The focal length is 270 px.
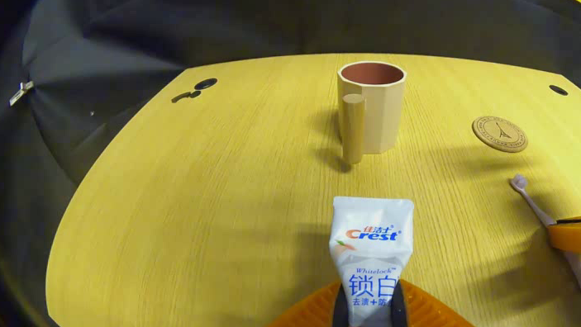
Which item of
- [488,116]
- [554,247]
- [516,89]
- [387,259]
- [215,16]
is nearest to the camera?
[387,259]

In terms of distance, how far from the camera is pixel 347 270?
11.9 cm

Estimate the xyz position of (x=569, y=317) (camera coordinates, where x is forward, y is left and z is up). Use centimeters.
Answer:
(8.8, -21.8, -15.8)

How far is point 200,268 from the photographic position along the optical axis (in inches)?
8.32

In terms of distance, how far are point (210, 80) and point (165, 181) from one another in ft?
0.980

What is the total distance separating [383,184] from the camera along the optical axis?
0.250 meters

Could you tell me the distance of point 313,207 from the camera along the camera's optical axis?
0.798 feet

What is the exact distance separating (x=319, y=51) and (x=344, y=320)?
1.855 ft

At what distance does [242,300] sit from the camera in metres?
0.185

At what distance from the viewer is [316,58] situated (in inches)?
20.73

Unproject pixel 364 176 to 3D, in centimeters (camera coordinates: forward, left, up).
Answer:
(26.2, -7.5, -1.5)

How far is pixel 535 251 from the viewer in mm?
151

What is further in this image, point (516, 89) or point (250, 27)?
point (250, 27)

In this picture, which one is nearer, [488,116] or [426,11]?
[488,116]

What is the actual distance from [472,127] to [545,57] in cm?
44.5

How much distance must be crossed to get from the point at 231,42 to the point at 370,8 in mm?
305

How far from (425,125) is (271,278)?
0.278 metres

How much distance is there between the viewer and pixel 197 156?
330mm

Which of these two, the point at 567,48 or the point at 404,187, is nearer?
the point at 404,187

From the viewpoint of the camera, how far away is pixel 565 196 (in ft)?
0.579

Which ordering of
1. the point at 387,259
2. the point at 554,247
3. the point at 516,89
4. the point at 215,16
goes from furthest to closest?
the point at 215,16 → the point at 516,89 → the point at 554,247 → the point at 387,259

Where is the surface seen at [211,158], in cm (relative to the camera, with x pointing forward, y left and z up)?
(32.2, 10.0, 0.8)

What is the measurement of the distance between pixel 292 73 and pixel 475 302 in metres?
0.483
